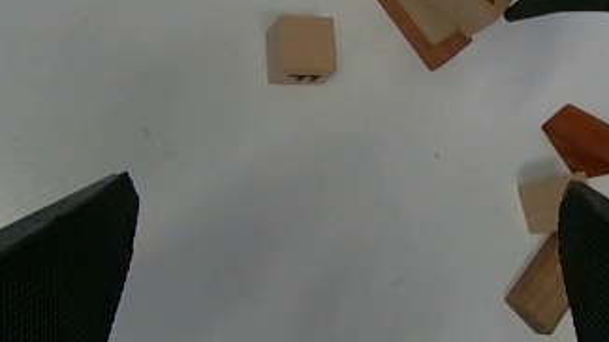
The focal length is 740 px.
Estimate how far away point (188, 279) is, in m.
0.365
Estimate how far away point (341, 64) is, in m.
0.423
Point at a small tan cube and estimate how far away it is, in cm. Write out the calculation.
Pixel: (301, 44)
Edge pixels: (267, 49), (335, 49)
Apparent size = 335 - 267 = 68 px
Physical size ~ 3.6 cm
Depth = focal length * physical size / apparent size = 740 * 3.6 / 68 = 39.2 cm
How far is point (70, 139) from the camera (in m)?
0.358
